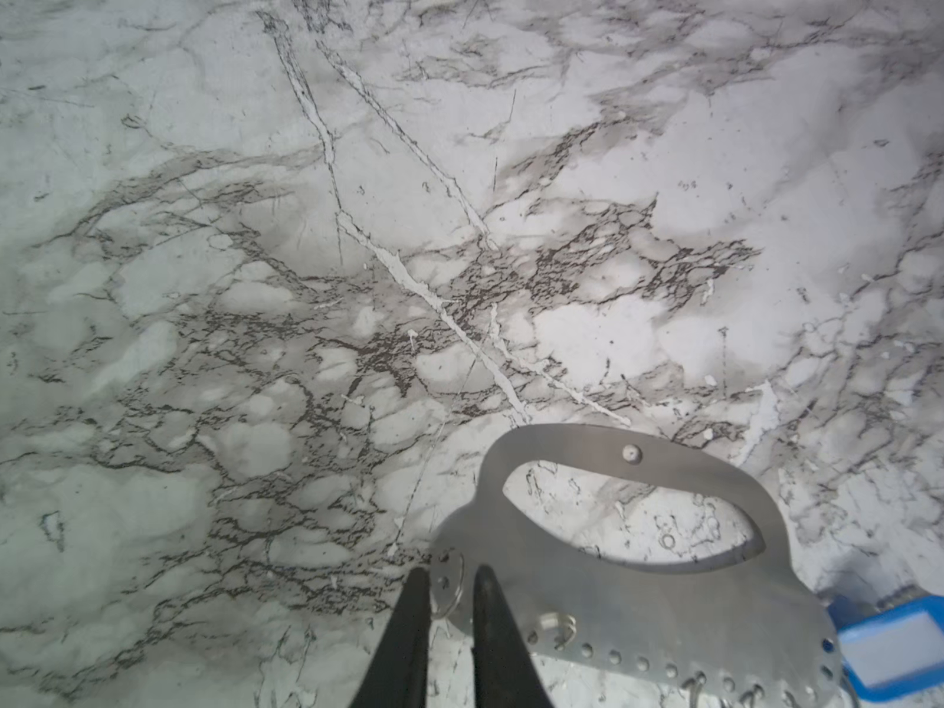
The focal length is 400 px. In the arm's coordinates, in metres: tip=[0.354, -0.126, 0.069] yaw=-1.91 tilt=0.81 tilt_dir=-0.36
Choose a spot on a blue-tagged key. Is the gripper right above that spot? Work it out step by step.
Blue-tagged key: at (909, 652)
Where the gripper would land: (440, 564)
Gap right in the image ≈ 0.169 m
Gap up in the image ≈ -0.028 m
Image right, in the arm's axes = (cos(yaw), sin(yaw)) = (cos(-1.91), sin(-1.91)) = (-0.333, -0.943)
Image up, in the arm's axes = (-sin(yaw), cos(yaw)) = (0.943, -0.333)
Move = gap right × image right + gap up × image up = 0.169 × (-0.333, -0.943) + (-0.028) × (0.943, -0.333) = (-0.083, -0.150) m
Target = tip + move = (0.354, -0.126) + (-0.083, -0.150) = (0.271, -0.276) m
Length of the move = √((-0.083)² + (-0.150)²) = 0.171 m
Lined up (within 0.02 m)? 0.171 ≥ 0.02, so no
